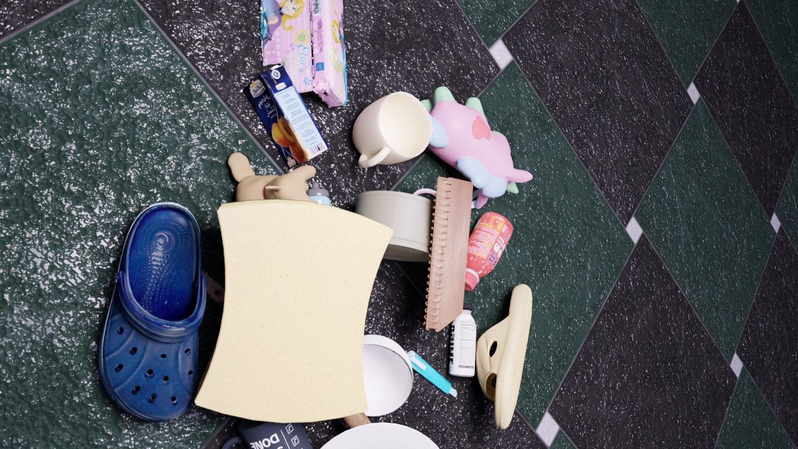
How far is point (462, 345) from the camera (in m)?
0.906
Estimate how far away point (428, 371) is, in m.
0.892
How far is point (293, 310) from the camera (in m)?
0.637
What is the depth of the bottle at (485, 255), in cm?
96.2
